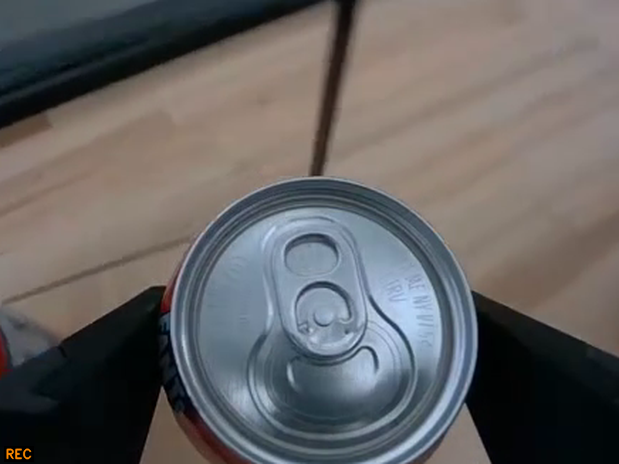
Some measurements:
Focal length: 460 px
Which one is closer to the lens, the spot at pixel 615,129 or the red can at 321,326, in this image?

red can at 321,326

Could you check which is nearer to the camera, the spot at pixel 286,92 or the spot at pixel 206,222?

spot at pixel 206,222

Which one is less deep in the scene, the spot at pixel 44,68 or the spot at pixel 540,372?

spot at pixel 540,372

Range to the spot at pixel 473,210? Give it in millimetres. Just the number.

306

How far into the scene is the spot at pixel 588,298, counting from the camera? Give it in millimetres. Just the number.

288

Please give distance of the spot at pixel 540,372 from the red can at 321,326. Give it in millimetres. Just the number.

35

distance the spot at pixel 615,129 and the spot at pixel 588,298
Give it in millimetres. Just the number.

135

